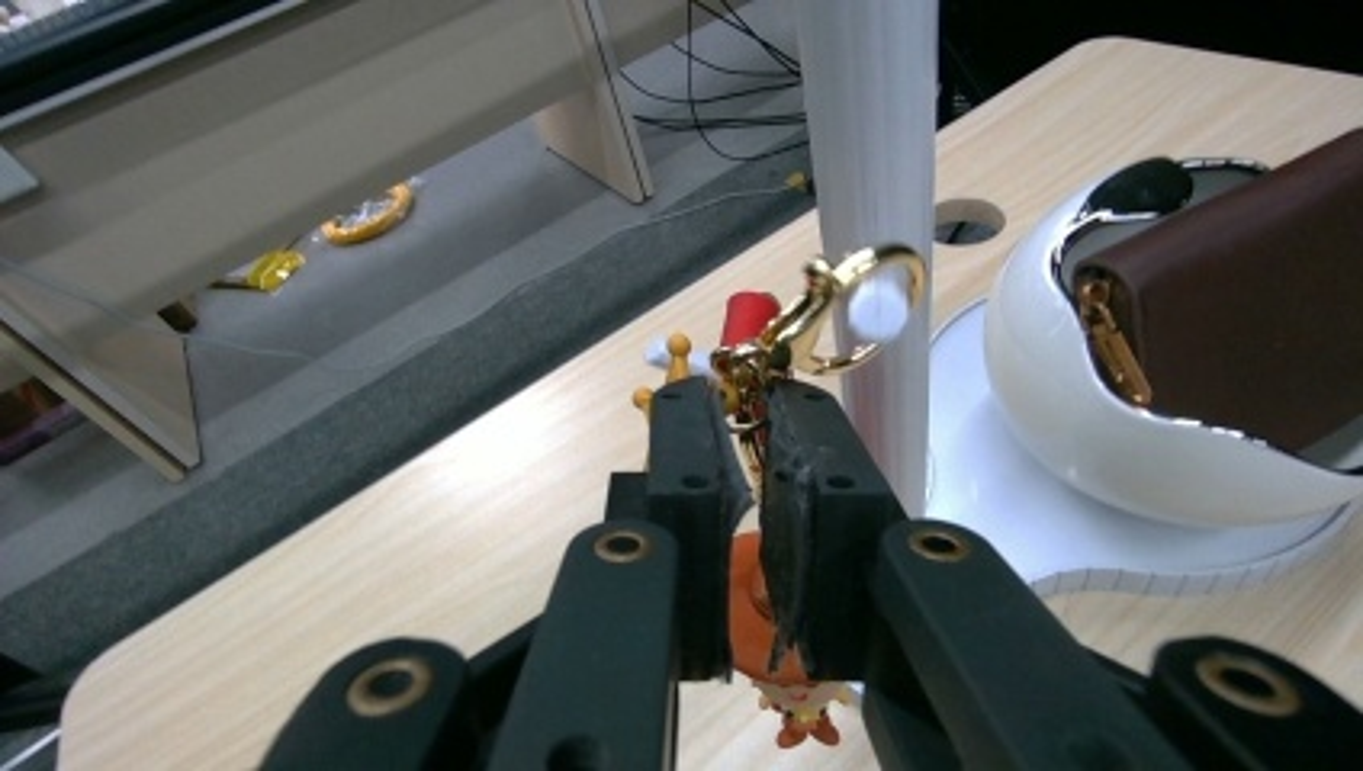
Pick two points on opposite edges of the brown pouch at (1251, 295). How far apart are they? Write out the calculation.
Real size ≈ 8.2 cm
Opposite edges: (1209, 204), (1317, 437)
Size in pixels = sqrt((1317 - 1209)^2 + (437 - 204)^2) = 257 px
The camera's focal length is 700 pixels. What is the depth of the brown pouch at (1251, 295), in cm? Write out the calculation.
Distance = focal length * real size / size in pixels = 700 * 8.2 / 257 = 22.3 cm
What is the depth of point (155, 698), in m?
0.329
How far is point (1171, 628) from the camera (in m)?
0.249
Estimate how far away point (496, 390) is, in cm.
149.2
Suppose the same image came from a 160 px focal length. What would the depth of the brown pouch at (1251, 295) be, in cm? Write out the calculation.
Distance = focal length * real size / size in pixels = 160 * 8.2 / 257 = 5.1 cm
